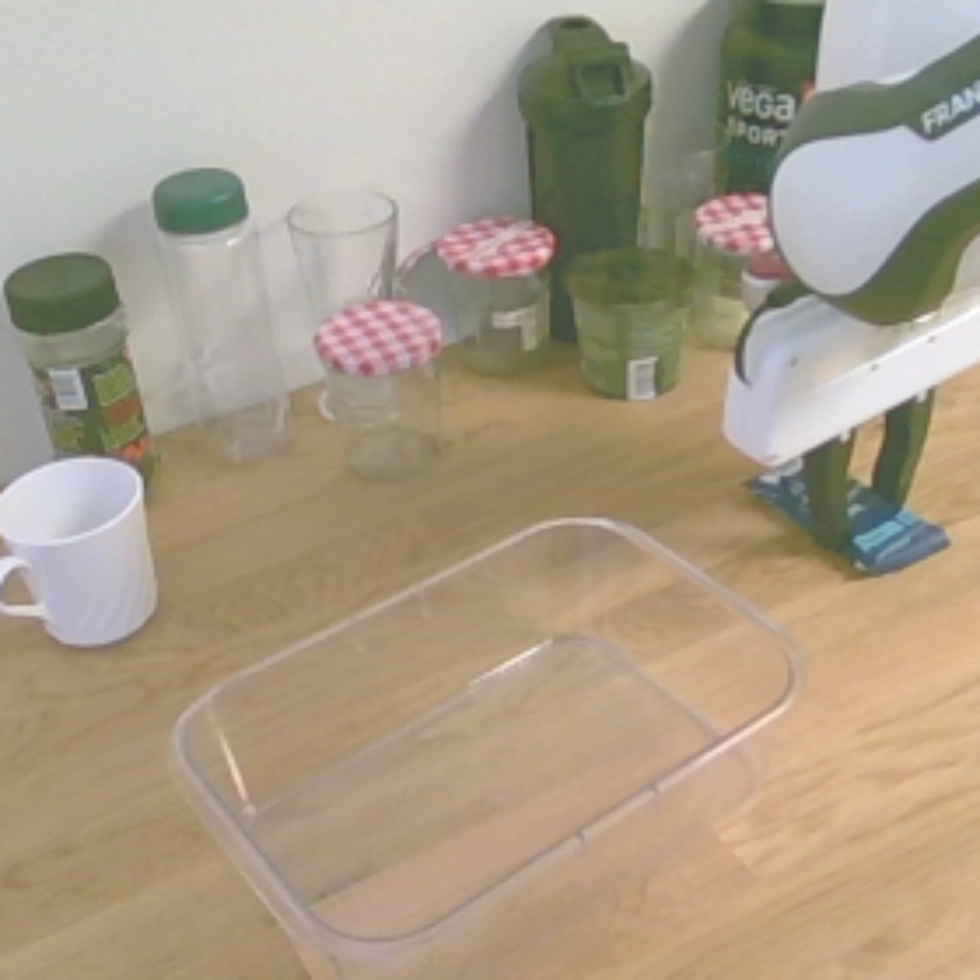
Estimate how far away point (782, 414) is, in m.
0.703
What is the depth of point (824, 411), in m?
0.721
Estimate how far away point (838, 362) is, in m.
0.712
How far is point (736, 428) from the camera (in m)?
0.720
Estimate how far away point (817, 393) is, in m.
0.711
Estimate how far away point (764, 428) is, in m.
0.703
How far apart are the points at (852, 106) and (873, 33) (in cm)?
10.2
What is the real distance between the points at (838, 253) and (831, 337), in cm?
15.0
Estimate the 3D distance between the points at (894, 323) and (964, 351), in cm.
22.6
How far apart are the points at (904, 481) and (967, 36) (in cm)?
29.0
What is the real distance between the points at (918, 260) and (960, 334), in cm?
24.8
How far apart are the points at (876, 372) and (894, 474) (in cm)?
10.9
